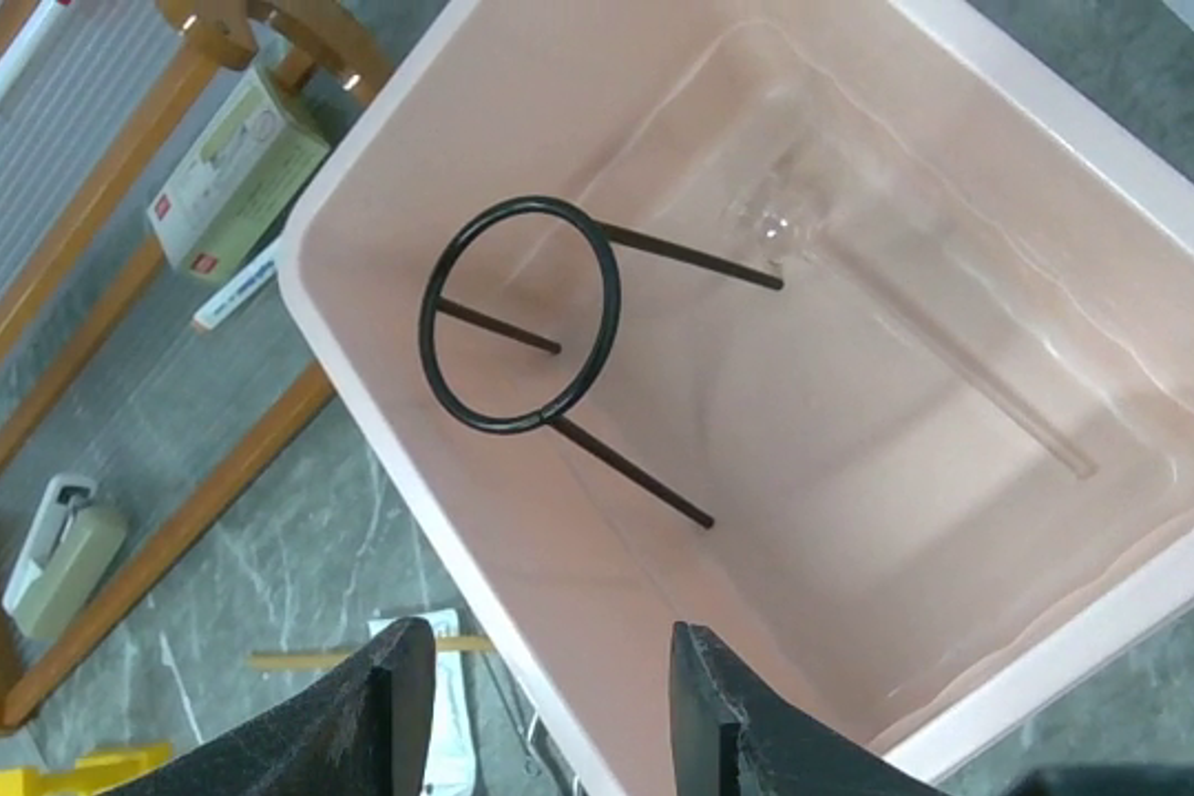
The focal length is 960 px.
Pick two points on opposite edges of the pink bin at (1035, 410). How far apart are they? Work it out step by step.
Real size ≈ 21.6 cm
Edge pixels: (440, 552), (1114, 123)
Size in pixels = √((1114 − 440)² + (552 − 123)²) = 799 px
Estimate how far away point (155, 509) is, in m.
0.616
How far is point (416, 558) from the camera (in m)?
0.504
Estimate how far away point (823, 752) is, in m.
0.092
